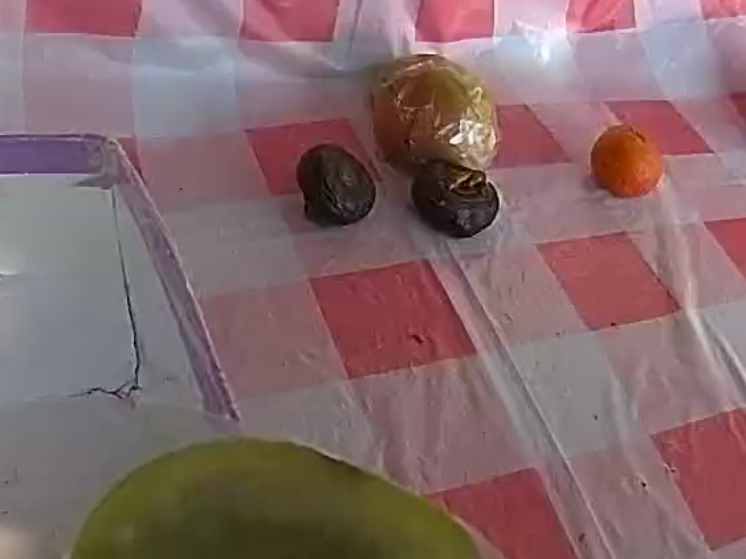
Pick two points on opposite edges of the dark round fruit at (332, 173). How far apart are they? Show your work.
Real span ~ 3.7 cm
Edge pixels: (324, 144), (348, 223)
Span in the image = sqrt((348 - 324)**2 + (223 - 144)**2) = 83 px
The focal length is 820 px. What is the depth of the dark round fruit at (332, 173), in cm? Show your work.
Distance = focal length * real span / span in the image = 820 * 3.7 / 83 = 36.6 cm
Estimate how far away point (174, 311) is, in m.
0.193
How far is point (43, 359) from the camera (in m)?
0.284
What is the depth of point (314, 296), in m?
0.343
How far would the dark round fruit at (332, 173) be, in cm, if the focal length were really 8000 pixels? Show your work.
Distance = focal length * real span / span in the image = 8000 * 3.7 / 83 = 356.6 cm
